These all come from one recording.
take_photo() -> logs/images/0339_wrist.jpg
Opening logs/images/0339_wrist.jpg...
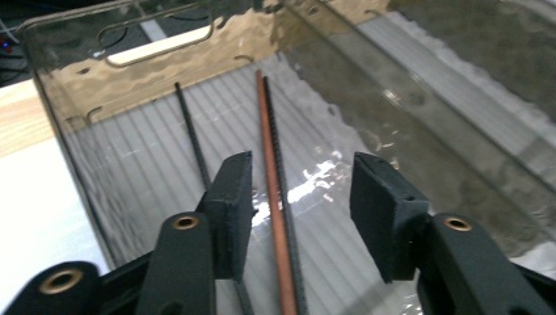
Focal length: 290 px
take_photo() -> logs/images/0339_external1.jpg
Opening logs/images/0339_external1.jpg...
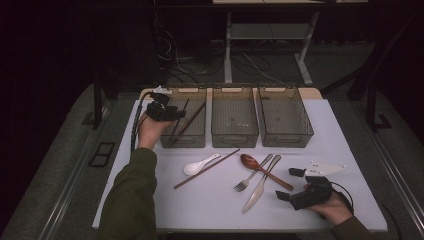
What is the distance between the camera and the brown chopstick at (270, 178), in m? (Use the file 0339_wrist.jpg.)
0.20
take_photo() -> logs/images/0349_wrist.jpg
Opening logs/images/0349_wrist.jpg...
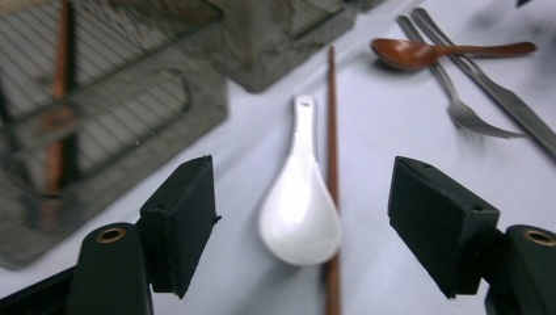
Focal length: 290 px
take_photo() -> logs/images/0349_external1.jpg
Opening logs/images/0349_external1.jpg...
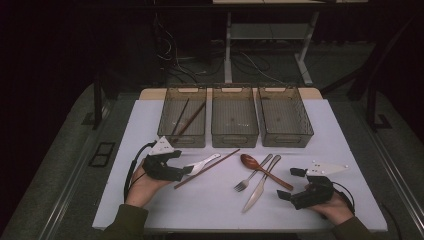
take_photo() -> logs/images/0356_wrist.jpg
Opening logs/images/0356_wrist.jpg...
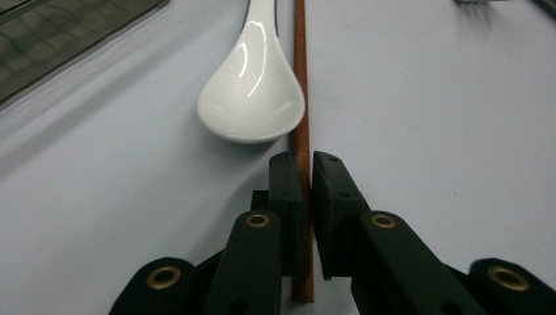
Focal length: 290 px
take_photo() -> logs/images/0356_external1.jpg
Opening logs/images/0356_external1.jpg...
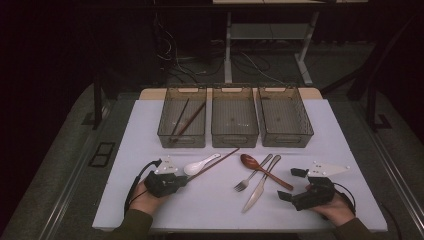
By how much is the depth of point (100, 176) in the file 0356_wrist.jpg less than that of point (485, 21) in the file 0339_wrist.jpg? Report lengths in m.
0.14
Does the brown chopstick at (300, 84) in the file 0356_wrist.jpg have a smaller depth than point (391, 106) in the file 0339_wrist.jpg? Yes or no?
yes
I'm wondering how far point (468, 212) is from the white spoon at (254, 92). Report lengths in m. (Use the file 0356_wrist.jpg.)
0.10
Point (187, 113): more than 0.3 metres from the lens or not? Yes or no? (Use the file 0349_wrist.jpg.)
no
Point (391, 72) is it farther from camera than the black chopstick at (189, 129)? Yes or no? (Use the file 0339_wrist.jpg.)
no
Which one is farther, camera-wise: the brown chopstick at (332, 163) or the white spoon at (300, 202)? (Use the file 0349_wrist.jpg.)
brown chopstick
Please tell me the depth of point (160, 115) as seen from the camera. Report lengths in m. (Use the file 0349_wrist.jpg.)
0.20
